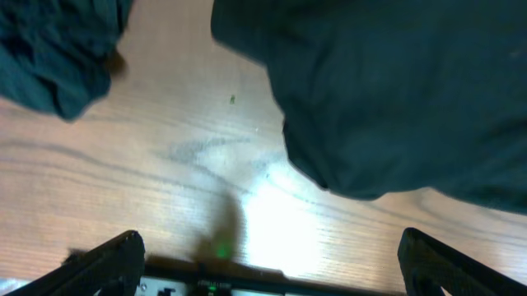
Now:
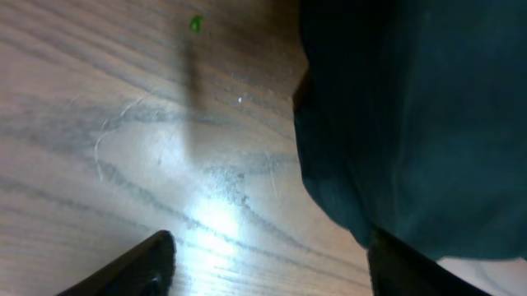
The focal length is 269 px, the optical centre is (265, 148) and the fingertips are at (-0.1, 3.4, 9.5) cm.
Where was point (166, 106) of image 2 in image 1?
[224, 137]
